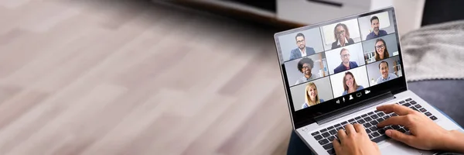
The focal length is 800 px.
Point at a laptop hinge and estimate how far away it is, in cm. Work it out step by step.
Position in the image: (354, 108)
Endpoints: (315, 121), (393, 94)
Size in pixels = sqrt((393 - 315)^2 + (121 - 94)^2) = 83 px
True size: about 20.5 cm
Depth = focal length * true size / size in pixels = 800 * 20.5 / 83 = 197.6 cm
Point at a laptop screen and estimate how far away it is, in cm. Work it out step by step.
Position in the image: (341, 62)
Endpoints: (282, 76), (398, 45)
Size in pixels = sqrt((398 - 282)^2 + (76 - 45)^2) = 120 px
True size: about 29.6 cm
Depth = focal length * true size / size in pixels = 800 * 29.6 / 120 = 197.3 cm
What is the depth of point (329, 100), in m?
1.980
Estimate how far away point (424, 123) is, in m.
1.847
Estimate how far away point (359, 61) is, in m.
1.993
